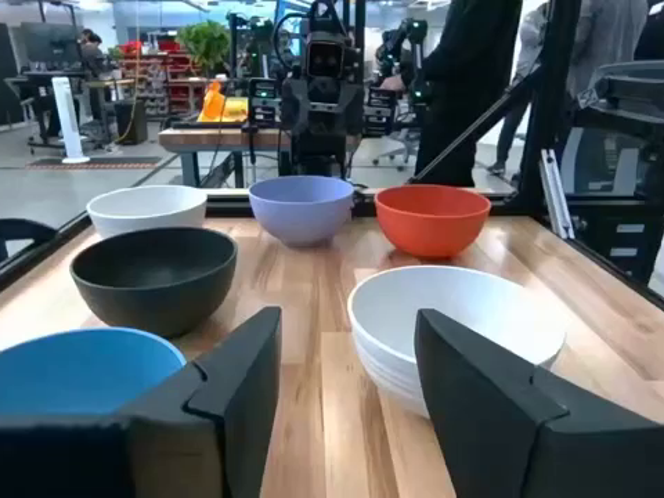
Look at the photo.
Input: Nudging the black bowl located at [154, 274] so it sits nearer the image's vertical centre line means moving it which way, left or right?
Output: Right
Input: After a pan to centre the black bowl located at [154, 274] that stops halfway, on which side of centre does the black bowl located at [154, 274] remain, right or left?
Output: Left
